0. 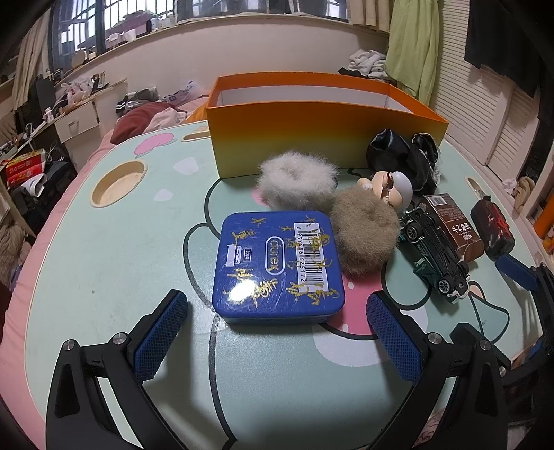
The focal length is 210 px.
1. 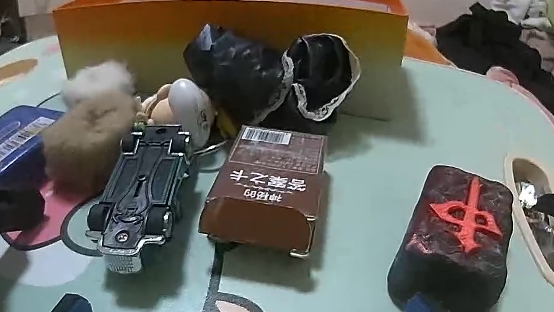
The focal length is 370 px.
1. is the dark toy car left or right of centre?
Left
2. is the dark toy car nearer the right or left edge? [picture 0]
Right
